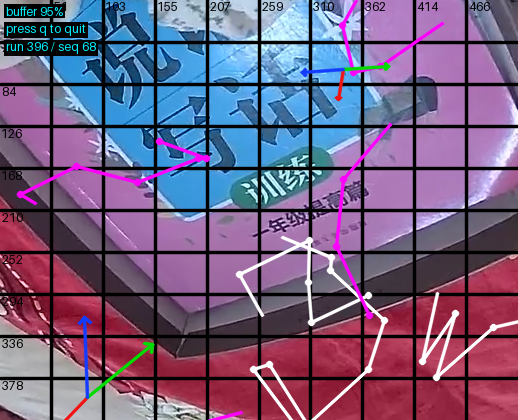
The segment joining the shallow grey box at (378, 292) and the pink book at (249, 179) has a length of 84 mm.
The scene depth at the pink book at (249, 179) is 225 mm.
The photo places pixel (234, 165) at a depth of 222 mm.
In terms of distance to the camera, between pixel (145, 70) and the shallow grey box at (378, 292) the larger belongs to the shallow grey box at (378, 292).
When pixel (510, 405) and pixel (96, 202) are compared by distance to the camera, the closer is pixel (96, 202).
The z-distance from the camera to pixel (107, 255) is 266 mm.
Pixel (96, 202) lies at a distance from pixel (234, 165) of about 83 mm.
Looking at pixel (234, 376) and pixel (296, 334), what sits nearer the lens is pixel (296, 334).
